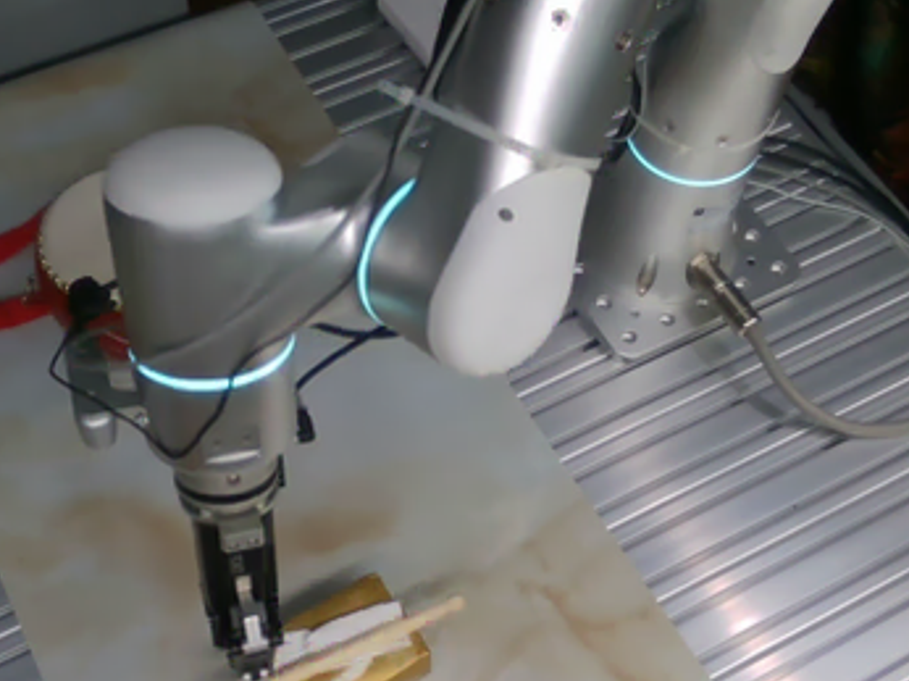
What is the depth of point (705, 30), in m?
0.95
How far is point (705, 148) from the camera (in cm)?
104.3
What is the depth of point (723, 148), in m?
1.04
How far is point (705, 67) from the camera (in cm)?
97.5
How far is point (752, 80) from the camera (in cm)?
97.4
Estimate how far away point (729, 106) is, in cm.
99.9
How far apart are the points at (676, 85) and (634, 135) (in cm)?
8.4
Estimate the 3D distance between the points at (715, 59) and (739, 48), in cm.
2.3
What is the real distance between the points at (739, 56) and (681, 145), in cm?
10.7
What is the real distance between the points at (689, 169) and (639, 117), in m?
0.06
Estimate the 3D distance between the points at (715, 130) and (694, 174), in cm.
5.6
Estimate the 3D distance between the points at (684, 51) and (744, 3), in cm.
8.3
